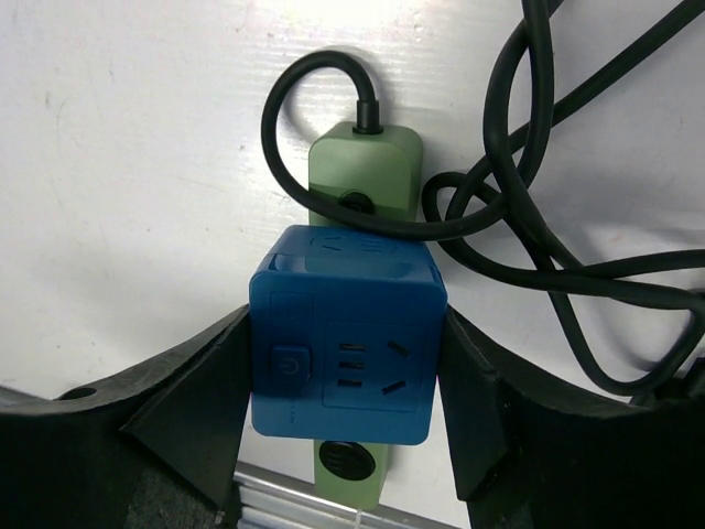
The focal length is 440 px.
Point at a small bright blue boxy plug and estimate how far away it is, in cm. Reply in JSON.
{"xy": [348, 303], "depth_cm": 12.9}
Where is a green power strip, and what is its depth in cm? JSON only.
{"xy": [368, 173], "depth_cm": 17.9}
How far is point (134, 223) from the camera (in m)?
0.264
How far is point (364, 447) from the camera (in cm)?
26.2
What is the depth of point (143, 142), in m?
0.235
